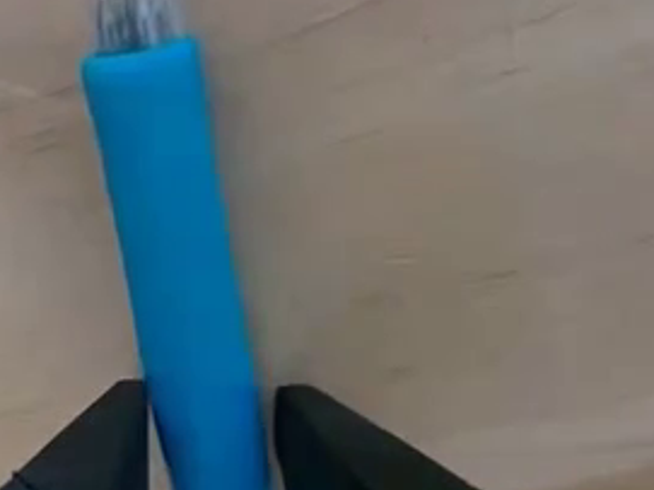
> Tell me the distance between the camera and the blue pen at (184, 351). Report lengths in inches.
3.5
> Tell me the distance between the camera and the point at (404, 331). Report lengths in inches.
4.0
> Tell me the distance between the camera and the point at (146, 433). Report lengths in inches.
3.5
> Tell me the distance between the camera and the point at (160, 339). Report lengths in inches.
3.5
> Tell me the distance between the camera and the point at (447, 302). Report lengths in inches.
3.9
> Tell me the distance between the camera and the point at (520, 365). Report lengths in inches.
4.1
> Along the viewing direction, how far away is the point at (218, 179)? Report lengths in inches.
3.4
> Is the point at (196, 54) more distant from the camera than 2 inches?
Yes.
